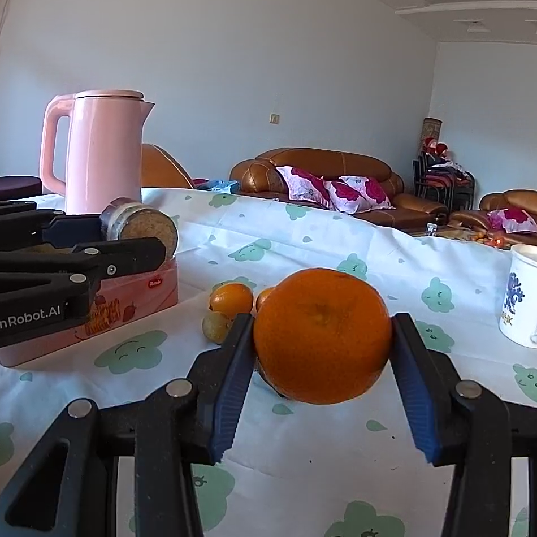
[request] Which side edge of the image does the yellowish fruit at <216, 326> manage to be nearer to than the orange at <321, 334>, right or left?
[reply] left
[request] Which way do you tap the yellowish fruit at <216, 326>, right or left in this view, to close the gap between it and the orange at <321, 334>?
[reply] right
